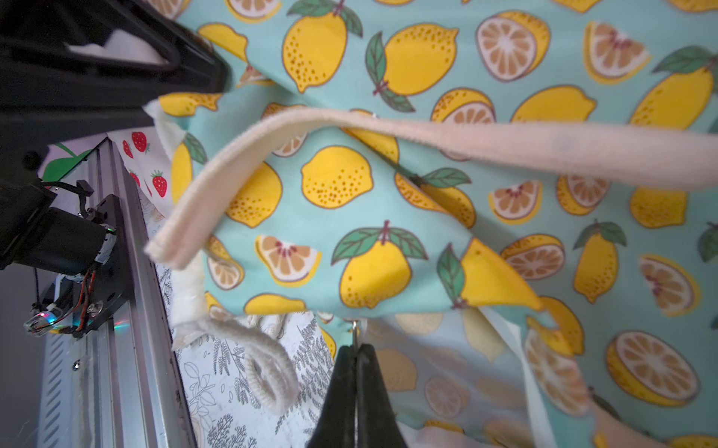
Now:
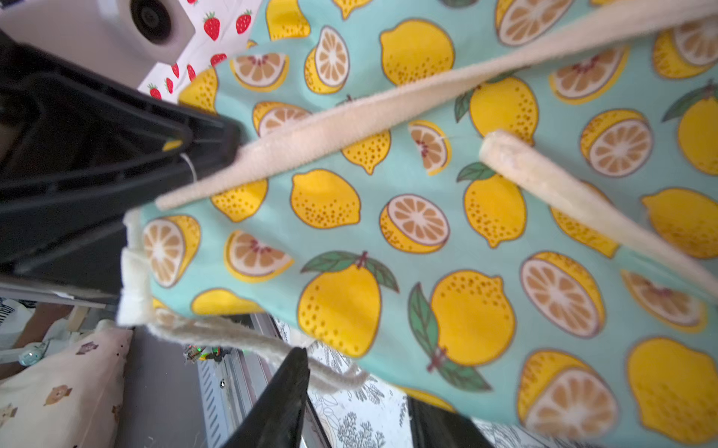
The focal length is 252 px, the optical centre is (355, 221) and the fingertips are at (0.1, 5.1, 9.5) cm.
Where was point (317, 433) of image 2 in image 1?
[186, 431]
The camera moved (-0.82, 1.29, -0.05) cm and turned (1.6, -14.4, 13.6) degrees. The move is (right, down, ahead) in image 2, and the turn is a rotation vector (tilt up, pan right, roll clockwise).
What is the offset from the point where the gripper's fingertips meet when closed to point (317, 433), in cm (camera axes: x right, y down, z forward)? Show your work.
Match in image 1: (186, 431)
Lens distortion: small, but non-square pixels can throw off triangulation
Depth ≈ 20.7 cm
Right of the camera ≈ -3.1 cm
Down from the camera ≈ 16.3 cm
Offset = (right, down, depth) - fingertips = (-3.1, 16.3, 20.7) - (0.1, 5.1, 9.5) = (-3.2, 11.2, 11.2) cm
Would the fingertips close on that exact spot? no
